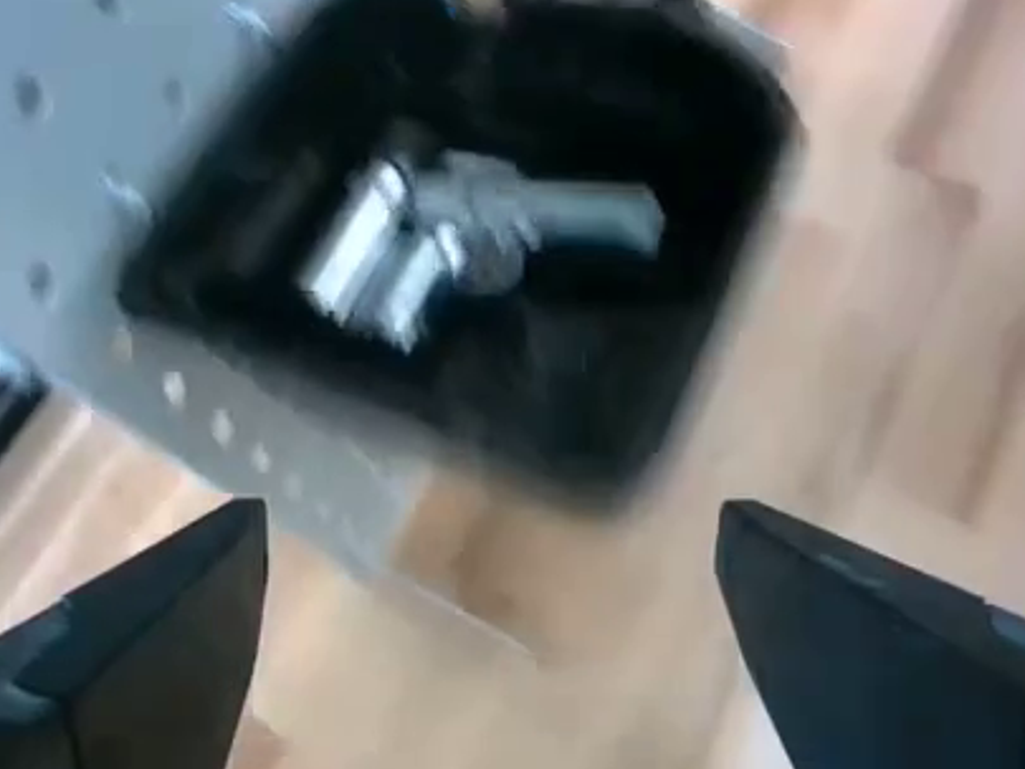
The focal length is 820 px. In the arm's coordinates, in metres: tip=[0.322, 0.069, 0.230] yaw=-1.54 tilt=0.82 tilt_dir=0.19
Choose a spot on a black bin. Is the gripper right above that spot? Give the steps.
Black bin: at (598, 92)
Where the gripper would land: (554, 702)
Offset right in the picture ≈ 0.023 m
Offset up in the picture ≈ 0.106 m
Picture right, in the arm's axes = (cos(yaw), sin(yaw)) = (cos(-1.54), sin(-1.54)) = (0.031, -1.000)
Picture up, in the arm's axes = (-sin(yaw), cos(yaw)) = (1.000, 0.031)
Move = offset right · picture right + offset up · picture up = 0.023 · (0.031, -1.000) + 0.106 · (1.000, 0.031) = (0.107, -0.020) m
Target = tip + move = (0.322, 0.069) + (0.107, -0.020) = (0.429, 0.049) m
Length of the move = √(0.107² + (-0.020)²) = 0.109 m
Lined up (within 0.02 m)? 0.109 ≥ 0.02, so no
